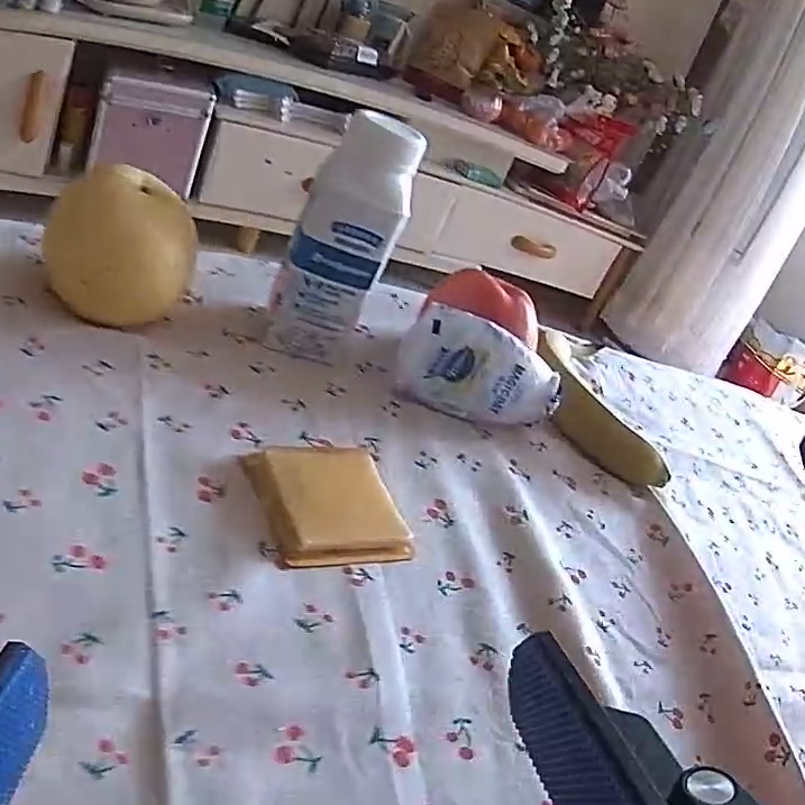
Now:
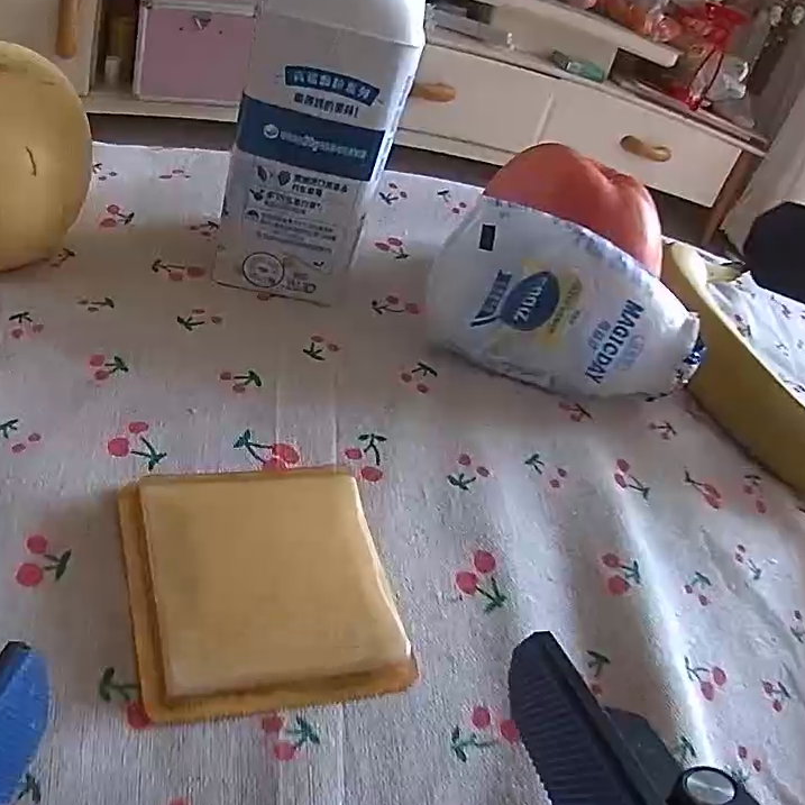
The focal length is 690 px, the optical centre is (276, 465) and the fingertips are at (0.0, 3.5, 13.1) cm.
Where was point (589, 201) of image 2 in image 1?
[495, 306]
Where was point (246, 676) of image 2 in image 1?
[337, 541]
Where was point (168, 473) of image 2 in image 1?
[273, 446]
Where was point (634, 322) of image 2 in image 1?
[519, 377]
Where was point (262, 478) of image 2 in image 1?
[323, 452]
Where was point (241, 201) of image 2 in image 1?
[291, 297]
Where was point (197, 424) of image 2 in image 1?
[275, 426]
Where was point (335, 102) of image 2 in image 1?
[356, 244]
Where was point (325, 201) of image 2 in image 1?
[341, 301]
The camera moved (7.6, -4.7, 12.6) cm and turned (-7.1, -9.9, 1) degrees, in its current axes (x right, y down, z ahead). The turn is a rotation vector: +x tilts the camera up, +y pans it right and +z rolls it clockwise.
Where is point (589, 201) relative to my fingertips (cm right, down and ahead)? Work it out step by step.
In image 1: (495, 306)
Lens distortion: too large to triangulate
Depth ≈ 19.9 cm
Right of the camera ≈ 10.4 cm
Down from the camera ≈ -8.7 cm
Offset = (right, down, depth) - fingertips = (10.4, -8.7, 19.9) - (0.0, 3.5, 13.1) = (10.4, -12.2, 6.8) cm
Between the fingers? no
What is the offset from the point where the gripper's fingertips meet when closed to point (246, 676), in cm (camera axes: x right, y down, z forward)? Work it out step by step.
In image 1: (337, 541)
Lens distortion: small
Corrected for the turn = (337, 541) rotated by (7.1, 9.9, -1) degrees = (460, 454)
Parallax in y = 454 - 676 = -222 px
Pixels from centre = 454 - 465 = -11 px
Depth = (focal length × move down - pixels from centre × move ahead) / parallax = (690 × (-4.7) - (-11) × 12.6) / (-222) = (-3243 - (-138.6)) / (-222) = -3104.4 / (-222) = 14.0 cm
Right of the camera = (x - centre x) × depth / focal length = (246 - 276) × 14.0 / 690 = -0.6 cm
Down from the camera = (y - centre y) × depth / focal length = (676 - 465) × 14.0 / 690 = 4.3 cm
Offset = (right, down, depth) - fingertips = (-0.6, 4.3, 14.0) - (0.0, 3.5, 13.1) = (-0.6, 0.8, 0.9) cm
Between the fingers? maybe
